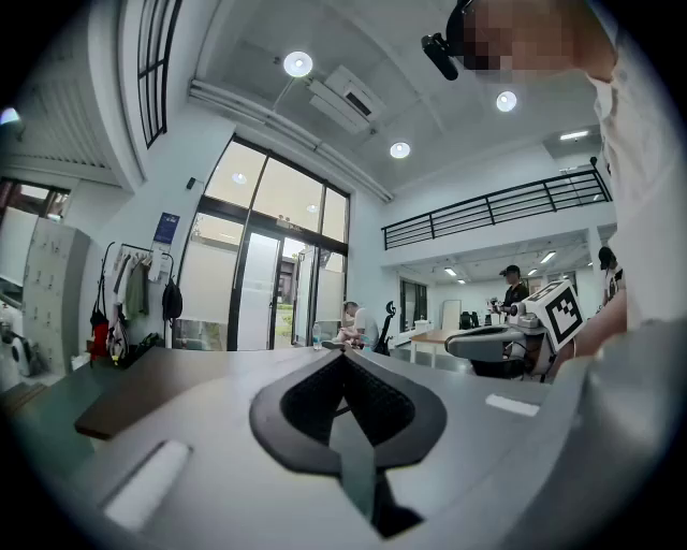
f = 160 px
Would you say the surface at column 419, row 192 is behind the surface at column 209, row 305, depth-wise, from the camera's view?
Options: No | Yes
Yes
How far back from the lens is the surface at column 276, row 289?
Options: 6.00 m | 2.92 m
2.92 m
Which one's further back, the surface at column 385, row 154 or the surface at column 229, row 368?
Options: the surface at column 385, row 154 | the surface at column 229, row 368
the surface at column 385, row 154
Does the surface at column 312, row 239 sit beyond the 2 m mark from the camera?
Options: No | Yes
Yes
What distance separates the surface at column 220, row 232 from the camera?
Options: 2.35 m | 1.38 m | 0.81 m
2.35 m
